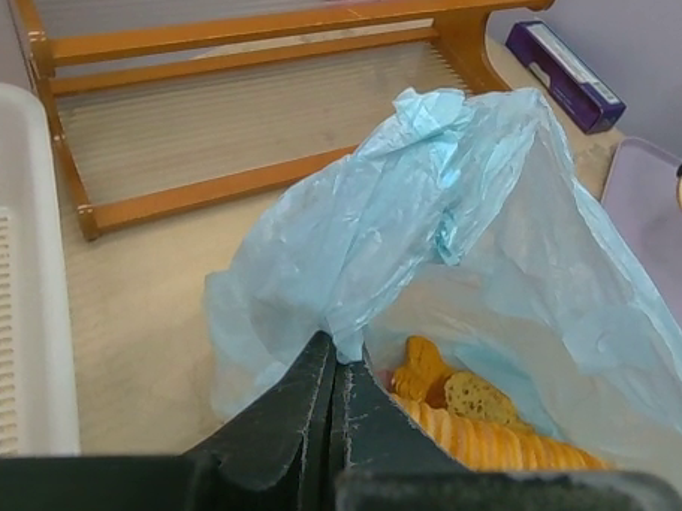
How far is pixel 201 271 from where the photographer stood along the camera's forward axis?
50.4 cm

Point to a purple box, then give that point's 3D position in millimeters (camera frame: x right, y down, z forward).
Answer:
[564, 73], at (290, -235, 737)

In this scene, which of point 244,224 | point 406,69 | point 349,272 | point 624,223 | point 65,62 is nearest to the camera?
point 349,272

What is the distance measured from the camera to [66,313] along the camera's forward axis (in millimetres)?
352

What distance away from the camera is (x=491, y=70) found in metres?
0.693

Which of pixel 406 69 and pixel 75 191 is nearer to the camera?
pixel 75 191

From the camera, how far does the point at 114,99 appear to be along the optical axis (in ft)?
1.964

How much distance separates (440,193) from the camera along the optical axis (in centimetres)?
10.8

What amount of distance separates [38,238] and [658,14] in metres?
0.715

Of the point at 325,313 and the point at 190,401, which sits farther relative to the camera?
the point at 190,401

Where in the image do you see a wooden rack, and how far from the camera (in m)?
(272, 36), 0.468 m

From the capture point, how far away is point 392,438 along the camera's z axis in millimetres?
82

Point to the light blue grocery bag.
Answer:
(527, 230)

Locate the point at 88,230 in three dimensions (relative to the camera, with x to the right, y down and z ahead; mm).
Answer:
(-206, -20, 487)

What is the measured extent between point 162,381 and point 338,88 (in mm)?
395

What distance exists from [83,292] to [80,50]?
0.184 meters

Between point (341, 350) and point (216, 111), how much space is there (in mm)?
536

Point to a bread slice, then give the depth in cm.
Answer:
(482, 399), 42.4 cm

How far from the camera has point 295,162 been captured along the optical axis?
0.573 metres

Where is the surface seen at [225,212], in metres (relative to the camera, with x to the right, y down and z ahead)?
(-0.106, -0.039, 0.544)

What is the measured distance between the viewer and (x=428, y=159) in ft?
0.360
